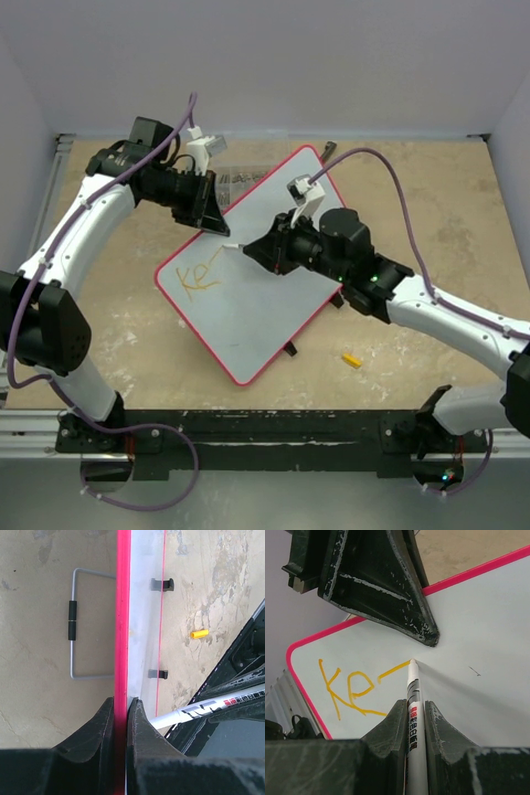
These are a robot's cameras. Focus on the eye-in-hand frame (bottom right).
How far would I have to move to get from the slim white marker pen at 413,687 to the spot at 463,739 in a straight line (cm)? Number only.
6.9
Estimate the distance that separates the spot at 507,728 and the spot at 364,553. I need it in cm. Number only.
16.1
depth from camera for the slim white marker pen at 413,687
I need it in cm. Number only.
14.9
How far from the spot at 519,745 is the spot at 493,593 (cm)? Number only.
11.8
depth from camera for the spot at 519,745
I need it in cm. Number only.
17.7
